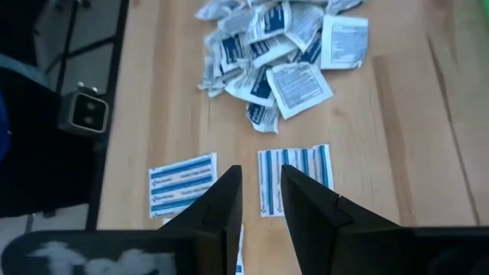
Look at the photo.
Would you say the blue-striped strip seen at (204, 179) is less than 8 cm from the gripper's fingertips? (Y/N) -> N
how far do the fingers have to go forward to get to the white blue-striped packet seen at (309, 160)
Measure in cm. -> 10 cm in the pointing direction.
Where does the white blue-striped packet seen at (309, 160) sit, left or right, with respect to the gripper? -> Pretty sure it's right.
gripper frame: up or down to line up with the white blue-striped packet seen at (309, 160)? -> It's down.
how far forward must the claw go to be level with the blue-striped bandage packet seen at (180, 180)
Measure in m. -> 0.14 m from the fingertips.
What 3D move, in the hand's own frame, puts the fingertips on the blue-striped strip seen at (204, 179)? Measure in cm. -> The gripper should go 5 cm left, 7 cm down and 13 cm forward.
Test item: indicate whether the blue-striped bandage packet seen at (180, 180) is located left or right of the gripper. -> Should be left.
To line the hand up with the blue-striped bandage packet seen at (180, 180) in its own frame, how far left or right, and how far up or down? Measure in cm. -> You'd move 8 cm left and 8 cm down.
